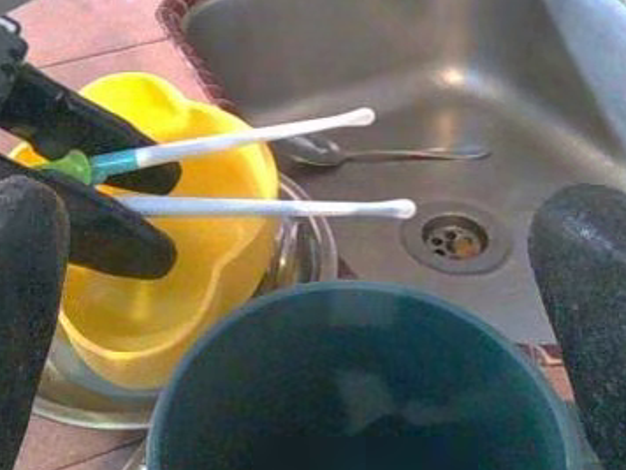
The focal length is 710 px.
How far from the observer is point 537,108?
2.075 ft

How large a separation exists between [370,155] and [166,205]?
0.416 metres

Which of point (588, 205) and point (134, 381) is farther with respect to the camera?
point (134, 381)

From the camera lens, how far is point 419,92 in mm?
671

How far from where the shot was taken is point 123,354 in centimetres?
20.7

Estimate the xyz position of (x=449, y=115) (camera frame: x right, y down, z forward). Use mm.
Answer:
(127, -112, 669)

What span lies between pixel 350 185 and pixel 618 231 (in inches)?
20.66

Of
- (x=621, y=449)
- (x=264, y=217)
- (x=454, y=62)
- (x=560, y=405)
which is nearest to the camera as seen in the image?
(x=621, y=449)

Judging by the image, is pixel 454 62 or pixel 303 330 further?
pixel 454 62

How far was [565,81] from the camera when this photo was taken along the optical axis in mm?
606

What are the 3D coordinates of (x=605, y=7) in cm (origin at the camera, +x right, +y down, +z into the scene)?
(22.0, -17.1, 53.9)

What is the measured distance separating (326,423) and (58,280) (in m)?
0.125

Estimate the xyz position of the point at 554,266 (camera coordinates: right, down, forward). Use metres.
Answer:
(0.032, 0.004, 0.096)

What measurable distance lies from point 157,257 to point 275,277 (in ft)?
0.168

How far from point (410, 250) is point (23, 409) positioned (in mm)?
485

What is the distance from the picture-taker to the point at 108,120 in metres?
0.260

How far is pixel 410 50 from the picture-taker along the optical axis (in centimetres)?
65.5

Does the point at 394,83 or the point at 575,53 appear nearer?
the point at 575,53

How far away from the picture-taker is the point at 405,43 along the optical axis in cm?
64.9

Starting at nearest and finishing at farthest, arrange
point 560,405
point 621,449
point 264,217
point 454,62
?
point 621,449 < point 560,405 < point 264,217 < point 454,62

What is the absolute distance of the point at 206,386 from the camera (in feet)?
0.560

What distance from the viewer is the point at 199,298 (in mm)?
237

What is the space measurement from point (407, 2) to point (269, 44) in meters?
0.133
